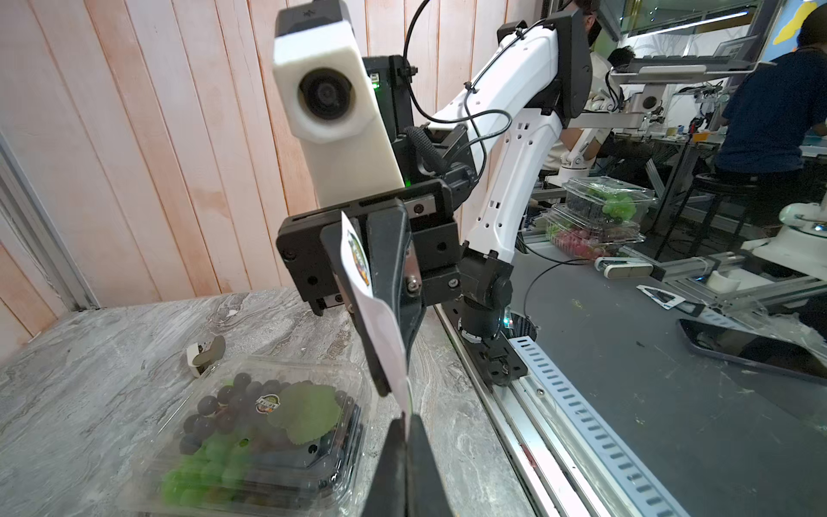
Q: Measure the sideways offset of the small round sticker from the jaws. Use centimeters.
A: left by 14
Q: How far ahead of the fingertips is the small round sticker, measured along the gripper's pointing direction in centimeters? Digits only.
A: 15
